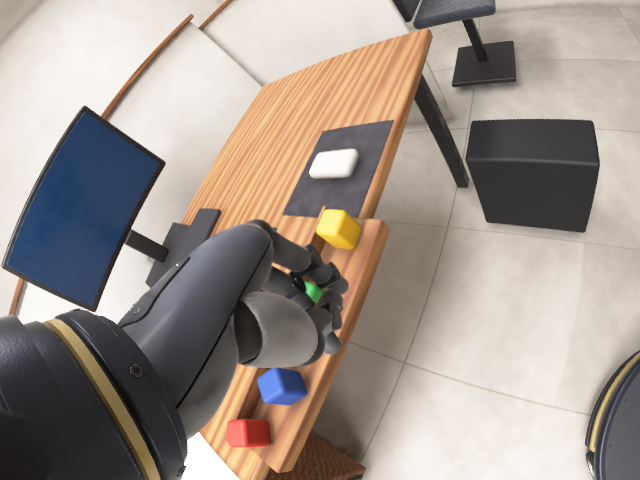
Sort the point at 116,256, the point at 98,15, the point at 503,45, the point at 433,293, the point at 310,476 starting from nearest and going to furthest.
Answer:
the point at 310,476
the point at 116,256
the point at 433,293
the point at 503,45
the point at 98,15

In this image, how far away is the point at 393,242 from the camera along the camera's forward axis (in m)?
1.376

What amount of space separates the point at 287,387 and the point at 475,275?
3.128 ft

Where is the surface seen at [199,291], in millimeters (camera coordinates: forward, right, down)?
(87, -37, 16)

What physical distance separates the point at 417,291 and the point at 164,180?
1364mm

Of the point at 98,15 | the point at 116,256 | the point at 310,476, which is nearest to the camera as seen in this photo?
the point at 310,476

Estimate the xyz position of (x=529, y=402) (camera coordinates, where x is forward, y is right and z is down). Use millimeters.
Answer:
(729, 699, 542)

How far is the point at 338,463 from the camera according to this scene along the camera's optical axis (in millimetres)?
874

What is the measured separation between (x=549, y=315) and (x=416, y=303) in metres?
0.541

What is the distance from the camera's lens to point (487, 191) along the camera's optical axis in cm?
89.5

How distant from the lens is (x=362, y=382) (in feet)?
3.764

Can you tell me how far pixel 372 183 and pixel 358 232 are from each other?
0.484 feet

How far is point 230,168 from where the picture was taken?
104.1cm

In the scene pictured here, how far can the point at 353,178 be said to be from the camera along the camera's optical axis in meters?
0.609

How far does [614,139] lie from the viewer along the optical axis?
828mm

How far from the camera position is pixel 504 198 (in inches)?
34.70

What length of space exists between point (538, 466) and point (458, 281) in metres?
0.782

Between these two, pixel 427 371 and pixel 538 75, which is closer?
pixel 427 371

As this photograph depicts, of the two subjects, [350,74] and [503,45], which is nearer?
[350,74]

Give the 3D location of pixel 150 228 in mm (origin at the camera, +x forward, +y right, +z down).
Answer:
(1410, -891, -60)

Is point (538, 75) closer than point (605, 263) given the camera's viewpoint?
No

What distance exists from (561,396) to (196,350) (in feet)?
3.694

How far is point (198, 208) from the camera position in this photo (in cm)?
106.3
